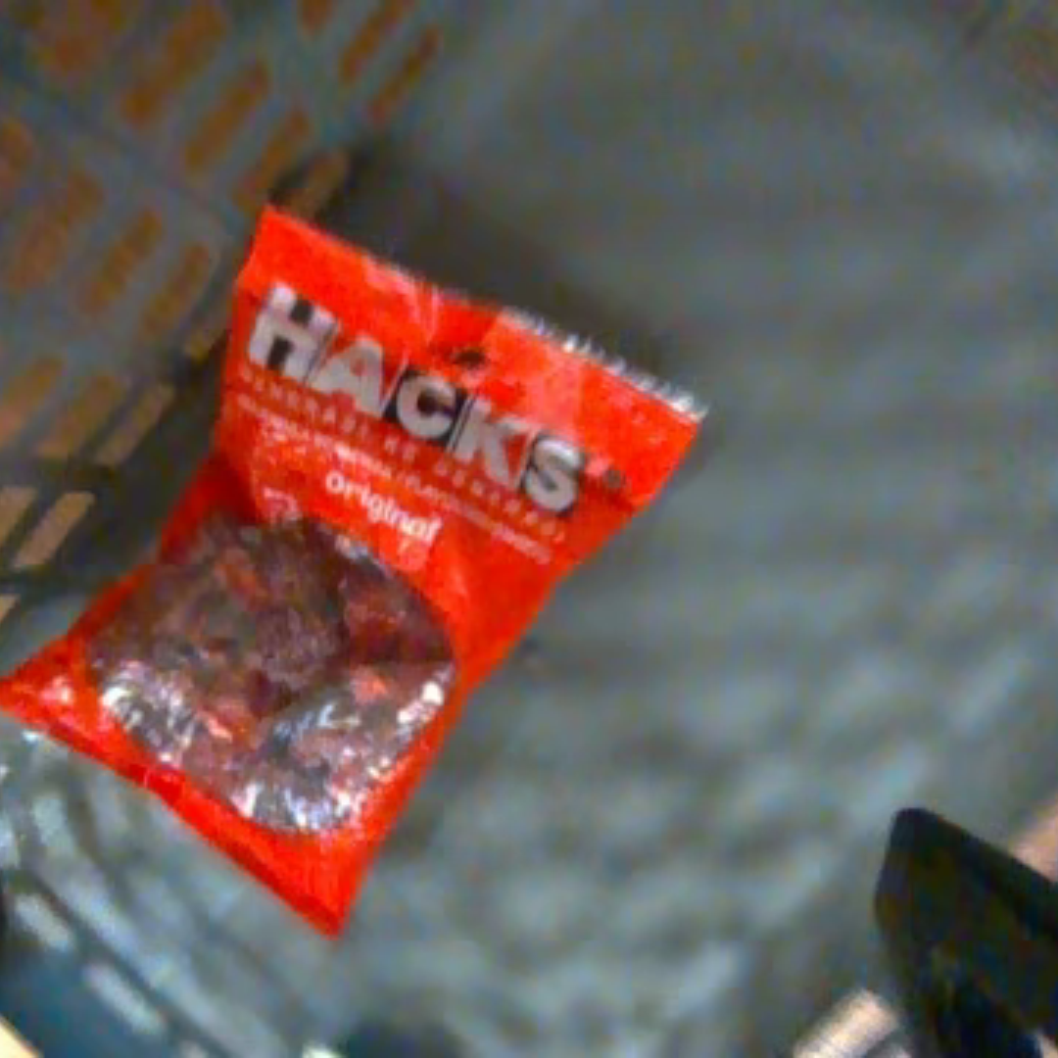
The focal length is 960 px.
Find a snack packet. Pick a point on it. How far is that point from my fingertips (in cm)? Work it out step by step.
Where the fingertips would meet: pixel (436, 868), depth: about 9.5 cm
Snack packet: pixel (448, 445), depth: about 22.8 cm
Forward = object depth - fingertip depth = 22.8 - 9.5 = 13.3 cm
Right of the fingertips: about 0.1 cm
Down from the fingertips: about -5.4 cm
Distance = sqrt(forward^2 + right^2 + down^2) = sqrt(13.3^2 + 0.1^2 + (-5.4)^2) = 14.4 cm
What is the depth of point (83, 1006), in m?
0.284
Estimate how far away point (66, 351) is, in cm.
22.4
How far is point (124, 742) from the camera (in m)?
0.237
